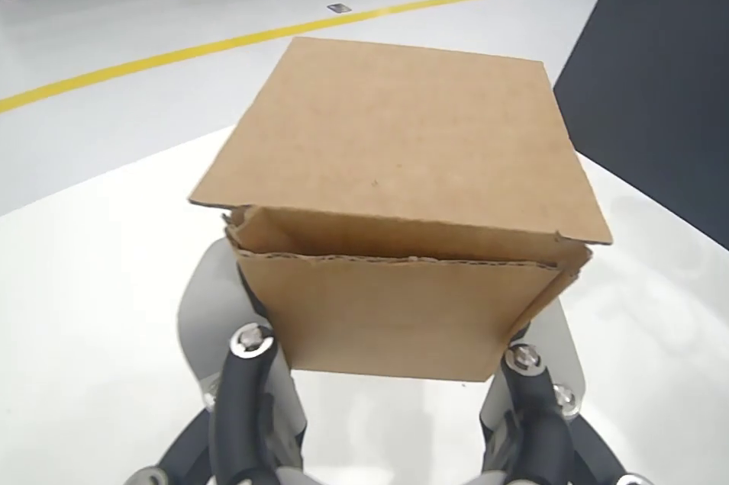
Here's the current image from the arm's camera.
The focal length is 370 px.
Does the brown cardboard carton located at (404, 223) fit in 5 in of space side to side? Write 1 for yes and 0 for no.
1
